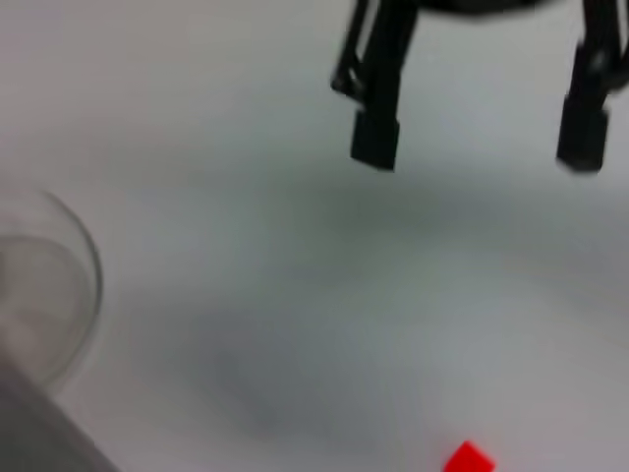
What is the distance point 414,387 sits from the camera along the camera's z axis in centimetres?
27.6

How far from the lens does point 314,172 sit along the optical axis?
34.8cm

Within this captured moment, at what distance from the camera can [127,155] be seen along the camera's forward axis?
1.225 feet

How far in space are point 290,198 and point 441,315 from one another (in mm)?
108

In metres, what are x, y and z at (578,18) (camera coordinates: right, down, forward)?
(0.173, -0.142, 0.387)

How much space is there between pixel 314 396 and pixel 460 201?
13.2 cm

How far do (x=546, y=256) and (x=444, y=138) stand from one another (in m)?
0.092

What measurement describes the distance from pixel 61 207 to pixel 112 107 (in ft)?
0.287

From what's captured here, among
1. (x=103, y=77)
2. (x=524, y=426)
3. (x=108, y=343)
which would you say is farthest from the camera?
(x=103, y=77)

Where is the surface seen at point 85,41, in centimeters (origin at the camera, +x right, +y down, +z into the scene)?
(-16.1, -14.4, 43.8)

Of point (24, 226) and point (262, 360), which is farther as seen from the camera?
point (24, 226)

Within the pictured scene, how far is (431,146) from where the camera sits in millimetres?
348

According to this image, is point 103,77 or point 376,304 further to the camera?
point 103,77

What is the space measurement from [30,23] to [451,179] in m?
0.343

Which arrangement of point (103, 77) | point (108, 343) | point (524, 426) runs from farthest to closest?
point (103, 77)
point (108, 343)
point (524, 426)

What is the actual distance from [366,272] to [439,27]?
190 mm

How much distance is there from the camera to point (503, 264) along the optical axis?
304 millimetres

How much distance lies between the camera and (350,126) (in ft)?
1.193

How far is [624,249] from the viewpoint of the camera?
30.0cm

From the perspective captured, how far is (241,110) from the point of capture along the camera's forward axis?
1.254 ft

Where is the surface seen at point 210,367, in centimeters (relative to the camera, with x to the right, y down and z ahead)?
(-4.7, 6.2, 29.2)

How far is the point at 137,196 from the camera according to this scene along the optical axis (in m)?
0.355
